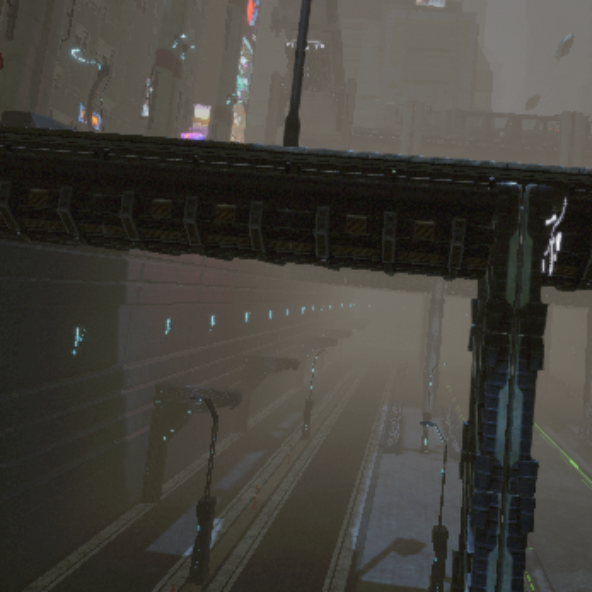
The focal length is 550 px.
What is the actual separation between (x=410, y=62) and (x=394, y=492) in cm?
5823

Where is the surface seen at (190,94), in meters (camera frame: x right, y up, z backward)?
(-8.72, 17.35, -46.43)

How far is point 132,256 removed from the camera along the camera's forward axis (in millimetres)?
22020

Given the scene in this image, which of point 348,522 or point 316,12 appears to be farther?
point 316,12

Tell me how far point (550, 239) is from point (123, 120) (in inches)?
1438

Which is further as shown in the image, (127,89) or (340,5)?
(340,5)

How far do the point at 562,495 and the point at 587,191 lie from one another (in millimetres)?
27849

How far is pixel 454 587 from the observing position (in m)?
13.1

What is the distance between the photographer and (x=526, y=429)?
33.8 ft

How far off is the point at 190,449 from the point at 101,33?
1060 inches

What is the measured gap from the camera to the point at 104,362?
69.8 feet

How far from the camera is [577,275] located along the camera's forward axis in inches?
401

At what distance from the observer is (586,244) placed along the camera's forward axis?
31.7ft

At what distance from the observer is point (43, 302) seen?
17.2 metres

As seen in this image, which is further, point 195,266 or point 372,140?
point 372,140

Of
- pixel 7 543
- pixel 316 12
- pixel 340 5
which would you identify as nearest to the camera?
pixel 7 543

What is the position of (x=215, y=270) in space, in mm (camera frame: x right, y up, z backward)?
(-4147, 1619, -30788)

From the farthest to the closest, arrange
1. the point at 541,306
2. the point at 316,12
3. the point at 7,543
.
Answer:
the point at 316,12, the point at 7,543, the point at 541,306

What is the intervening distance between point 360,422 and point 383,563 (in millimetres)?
21304

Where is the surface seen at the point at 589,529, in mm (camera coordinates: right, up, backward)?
(14812, -11570, -26969)

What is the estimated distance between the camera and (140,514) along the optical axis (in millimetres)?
24079

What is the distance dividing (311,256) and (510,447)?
215 inches

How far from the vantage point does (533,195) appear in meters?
10.2
